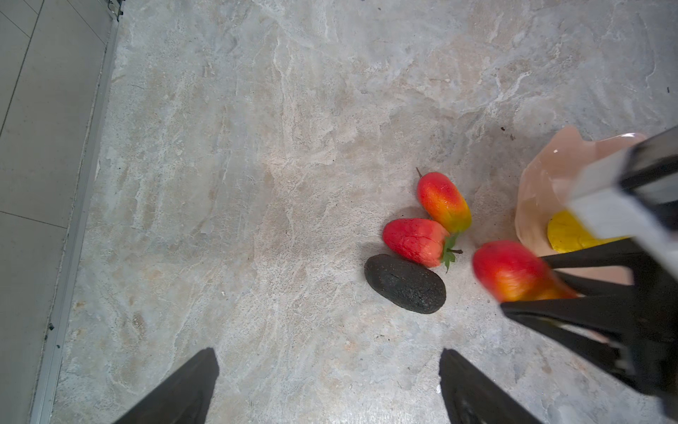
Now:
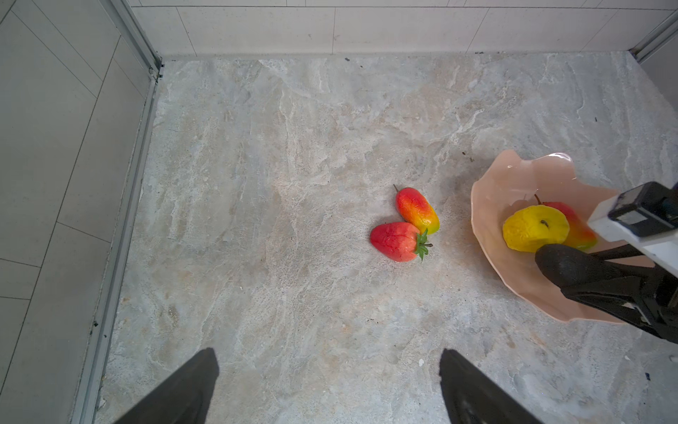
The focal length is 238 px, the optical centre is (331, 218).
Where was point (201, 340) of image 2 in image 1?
[173, 357]
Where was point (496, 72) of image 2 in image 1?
[549, 24]
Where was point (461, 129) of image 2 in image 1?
[501, 97]
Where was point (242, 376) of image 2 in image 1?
[223, 402]
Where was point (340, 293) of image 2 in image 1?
[345, 302]
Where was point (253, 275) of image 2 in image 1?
[237, 278]
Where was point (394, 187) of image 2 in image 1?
[416, 170]
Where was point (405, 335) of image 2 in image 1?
[422, 355]
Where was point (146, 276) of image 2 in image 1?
[105, 274]
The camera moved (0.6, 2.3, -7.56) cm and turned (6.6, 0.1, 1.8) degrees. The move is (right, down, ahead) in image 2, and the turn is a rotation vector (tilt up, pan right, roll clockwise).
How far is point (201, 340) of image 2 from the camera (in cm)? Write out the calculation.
Same point in image 1: (173, 357)
Lens distortion: small, but non-square pixels can throw off triangulation
Depth by eye: about 31.2 cm
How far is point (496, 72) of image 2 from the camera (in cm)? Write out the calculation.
Same point in image 1: (549, 24)
Lens distortion: small, but non-square pixels can throw off triangulation
Depth by eye: about 52.9 cm
